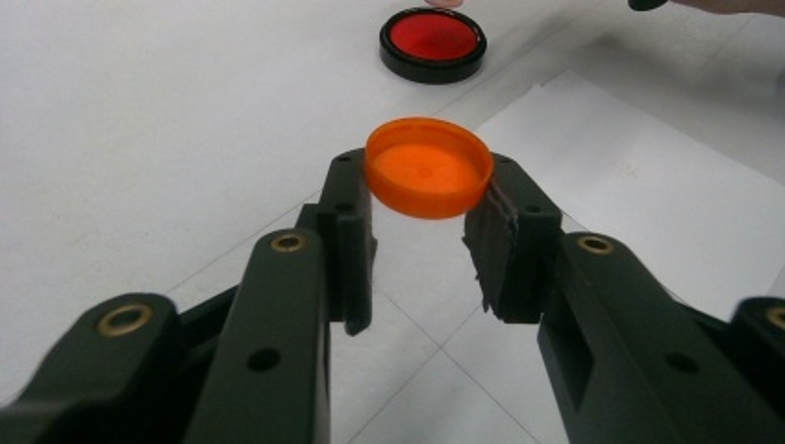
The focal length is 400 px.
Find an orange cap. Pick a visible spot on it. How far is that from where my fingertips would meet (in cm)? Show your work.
Where the fingertips would meet: pixel (410, 204), depth ≈ 10.8 cm
Orange cap: pixel (428, 161), depth ≈ 11.1 cm
Forward = object depth − fingertip depth = 11.1 − 10.8 = 0.3 cm
Right of the fingertips ≈ 0.5 cm
Down from the fingertips ≈ -1.2 cm
Total distance = √(forward² + right² + down²) = √(0.3² + 0.5² + (-1.2)²) = 1.3 cm
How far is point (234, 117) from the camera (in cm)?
22.5
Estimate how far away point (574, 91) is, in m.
0.252
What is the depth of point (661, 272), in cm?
18.0
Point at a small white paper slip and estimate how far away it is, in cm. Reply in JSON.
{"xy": [647, 187], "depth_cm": 20.8}
